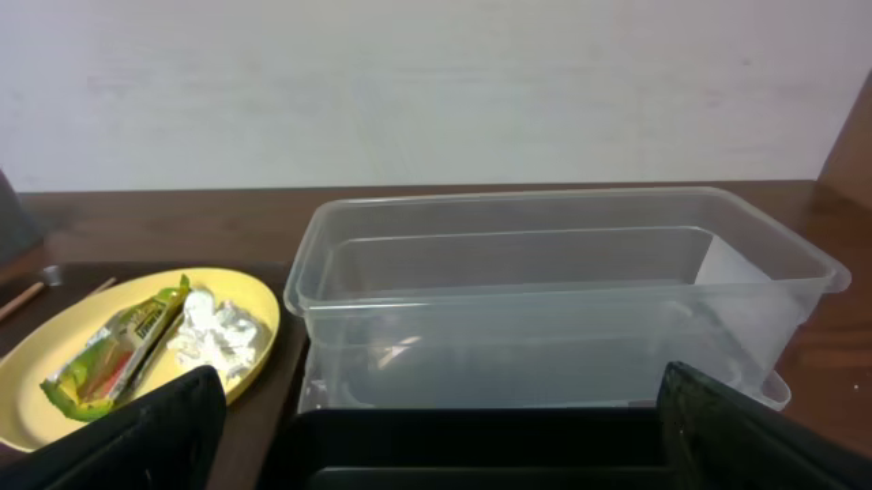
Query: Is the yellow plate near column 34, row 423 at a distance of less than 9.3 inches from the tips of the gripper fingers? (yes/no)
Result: No.
